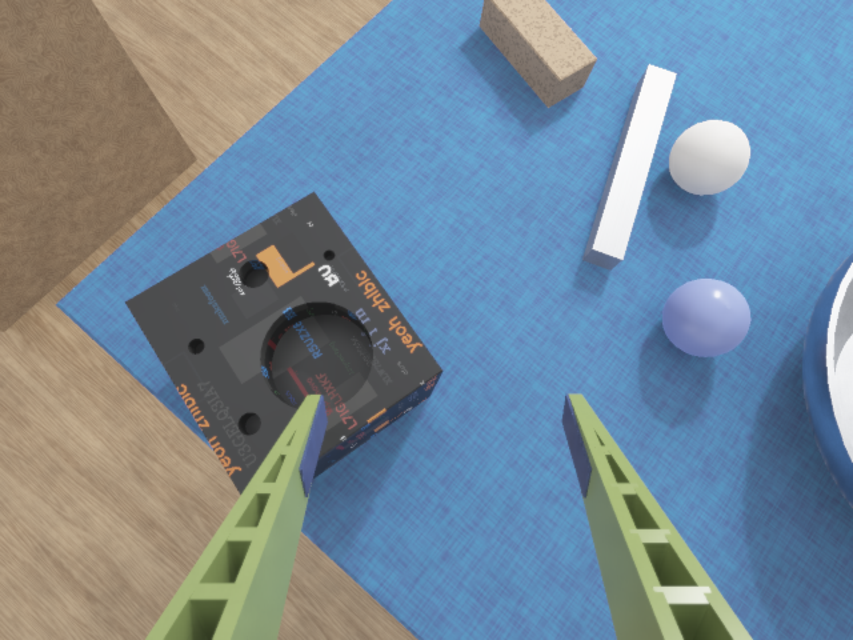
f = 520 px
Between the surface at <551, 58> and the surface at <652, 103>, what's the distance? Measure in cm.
6.5 cm
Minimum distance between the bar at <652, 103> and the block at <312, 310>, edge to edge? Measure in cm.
11.4 cm
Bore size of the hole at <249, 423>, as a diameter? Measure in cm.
0.8 cm
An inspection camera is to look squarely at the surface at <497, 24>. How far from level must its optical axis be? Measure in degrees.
0 degrees
